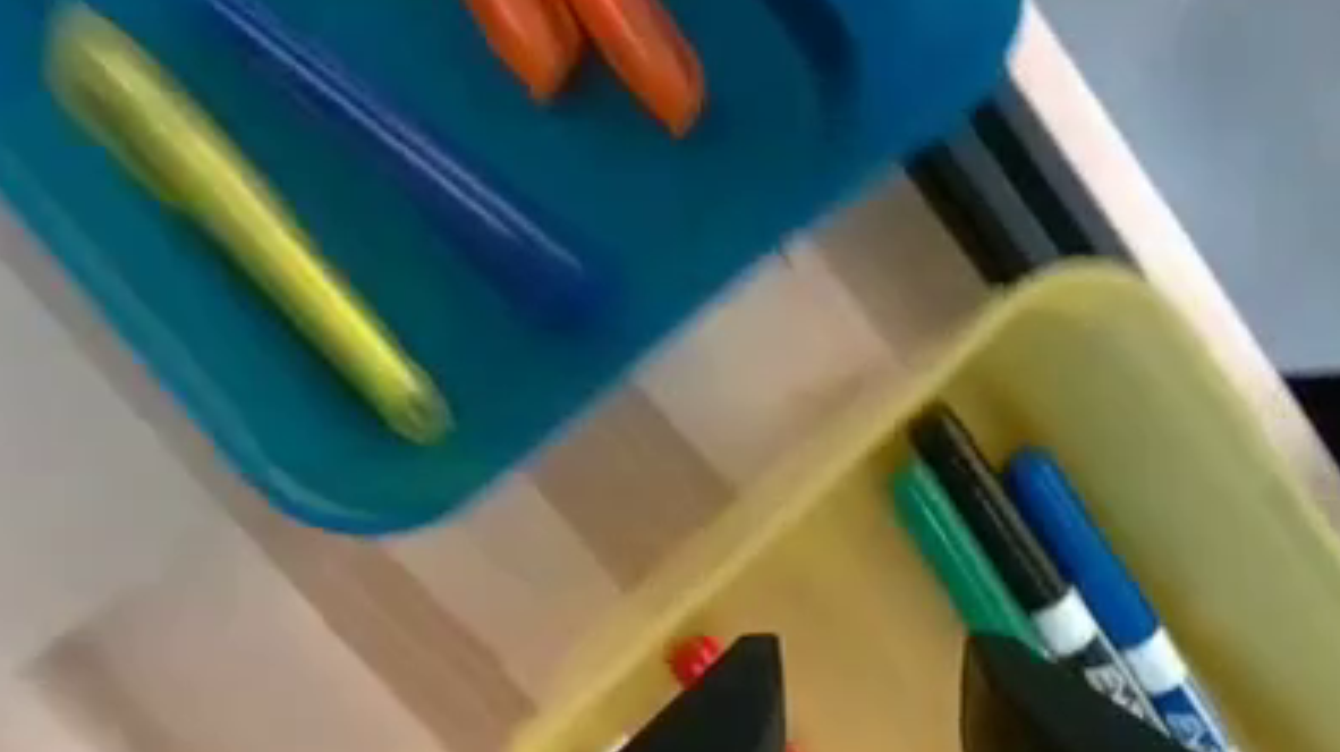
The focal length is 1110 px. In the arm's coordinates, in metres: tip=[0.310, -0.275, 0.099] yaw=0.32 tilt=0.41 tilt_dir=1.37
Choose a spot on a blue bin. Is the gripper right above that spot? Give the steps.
Blue bin: pixel (355, 185)
Spot straight below the gripper: (714, 579)
Error right in the image ≈ -0.066 m
Error up in the image ≈ 0.071 m
Image right, in the arm's axes = (cos(yaw), sin(yaw)) = (cos(0.32), sin(0.32)) = (0.949, 0.315)
Image up, in the arm's axes = (-sin(yaw), cos(yaw)) = (-0.315, 0.949)
Move = error right * image right + error up * image up = -0.066 * (0.949, 0.315) + 0.071 * (-0.315, 0.949) = (-0.085, 0.047) m
Goal = tip + move = (0.310, -0.275) + (-0.085, 0.047) = (0.225, -0.228) m
Distance to move = sqrt((-0.085)^2 + 0.047^2) = 0.097 m
Lined up (within 0.02 m)? 0.097 >= 0.02, so no
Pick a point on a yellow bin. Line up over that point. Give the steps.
Yellow bin: pixel (1168, 559)
Spot straight below the gripper: (714, 579)
Error right in the image ≈ 0.089 m
Error up in the image ≈ 0.003 m
Image right, in the arm's axes = (cos(yaw), sin(yaw)) = (cos(0.32), sin(0.32)) = (0.949, 0.315)
Image up, in the arm's axes = (-sin(yaw), cos(yaw)) = (-0.315, 0.949)
Move = error right * image right + error up * image up = 0.089 * (0.949, 0.315) + 0.003 * (-0.315, 0.949) = (0.084, 0.031) m
Goal = tip + move = (0.310, -0.275) + (0.084, 0.031) = (0.394, -0.244) m
Distance to move = sqrt(0.084^2 + 0.031^2) = 0.090 m
Lined up before the move (within 0.02 m)? 0.090 >= 0.02, so no
